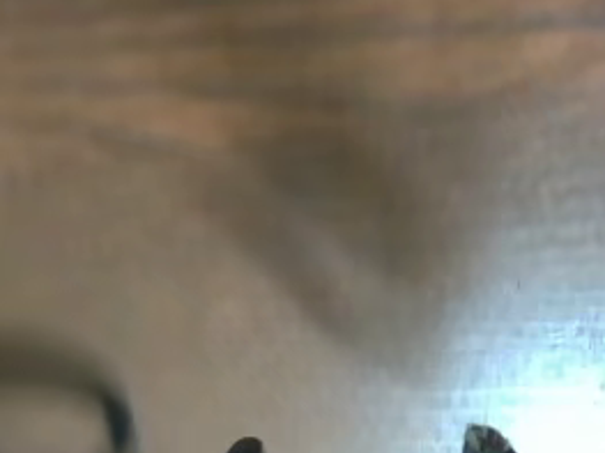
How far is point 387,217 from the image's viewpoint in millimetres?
213

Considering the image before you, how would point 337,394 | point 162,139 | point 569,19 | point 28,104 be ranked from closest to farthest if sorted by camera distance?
point 569,19, point 337,394, point 162,139, point 28,104

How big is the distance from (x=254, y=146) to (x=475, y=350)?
9.1 cm

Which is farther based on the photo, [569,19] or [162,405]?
[162,405]

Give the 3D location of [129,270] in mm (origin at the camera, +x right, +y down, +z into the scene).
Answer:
(-61, 16, 270)

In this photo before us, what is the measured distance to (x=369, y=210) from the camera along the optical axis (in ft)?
0.710

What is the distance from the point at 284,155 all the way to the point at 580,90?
89 millimetres

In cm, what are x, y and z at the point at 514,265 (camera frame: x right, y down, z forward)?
(5.7, 1.0, 19.6)

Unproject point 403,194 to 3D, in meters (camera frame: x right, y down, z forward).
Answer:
(0.029, -0.009, 0.210)

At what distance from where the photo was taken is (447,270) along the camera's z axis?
0.206m

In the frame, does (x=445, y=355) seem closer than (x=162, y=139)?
Yes

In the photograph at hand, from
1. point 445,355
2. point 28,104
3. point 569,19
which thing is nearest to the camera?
point 569,19

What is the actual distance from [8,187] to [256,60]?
126 mm

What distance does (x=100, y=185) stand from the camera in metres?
0.271

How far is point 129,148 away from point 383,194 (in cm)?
9.6

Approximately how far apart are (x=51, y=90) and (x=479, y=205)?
0.164 m

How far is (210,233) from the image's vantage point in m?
0.248

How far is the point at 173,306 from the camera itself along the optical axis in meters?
0.261

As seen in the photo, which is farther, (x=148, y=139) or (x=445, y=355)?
(x=148, y=139)

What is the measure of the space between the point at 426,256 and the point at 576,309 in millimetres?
43

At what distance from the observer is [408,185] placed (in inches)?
8.22

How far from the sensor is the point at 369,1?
20.7 centimetres

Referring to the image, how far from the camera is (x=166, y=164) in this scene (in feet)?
0.831
